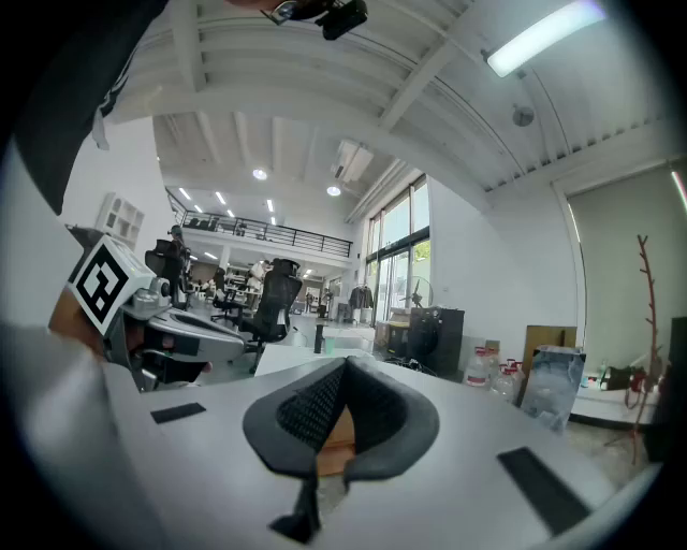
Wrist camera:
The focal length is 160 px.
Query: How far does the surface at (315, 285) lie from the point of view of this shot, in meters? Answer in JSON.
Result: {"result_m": 7.978}
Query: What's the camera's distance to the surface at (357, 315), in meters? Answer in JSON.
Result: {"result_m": 6.499}
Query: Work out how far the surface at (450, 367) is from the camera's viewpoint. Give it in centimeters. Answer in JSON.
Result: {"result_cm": 185.8}
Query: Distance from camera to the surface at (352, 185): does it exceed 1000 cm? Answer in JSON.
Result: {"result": false}
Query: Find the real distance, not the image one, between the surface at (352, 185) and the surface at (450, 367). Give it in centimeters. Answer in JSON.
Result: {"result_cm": 678.6}
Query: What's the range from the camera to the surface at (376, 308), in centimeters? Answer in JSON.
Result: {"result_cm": 555.1}
